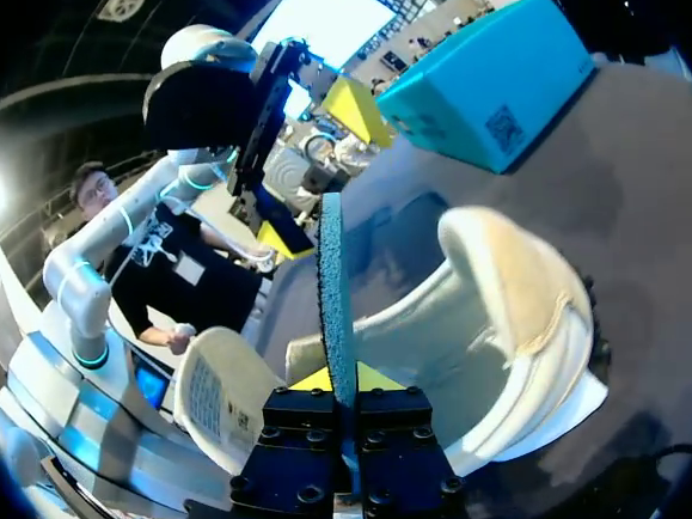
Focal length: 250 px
Prompt: Is the spot at (399, 209) nearer the camera than the spot at (338, 175) is?
Response: yes

Prompt: What's the range from the camera to the spot at (347, 242)?
Response: I'd say 514 millimetres.

Prompt: Checking: how far is the spot at (463, 224) from my camera right now?
Response: It's 71 millimetres away.

Prompt: which is deeper the spot at (416, 150) or the spot at (549, 147)
Response: It would be the spot at (416, 150).

Prompt: Please give distance of the spot at (399, 209) from the spot at (416, 150).
Response: Approximately 205 millimetres.

Prompt: Distance of the spot at (262, 152) from the lens?
Response: 180 millimetres from the camera.

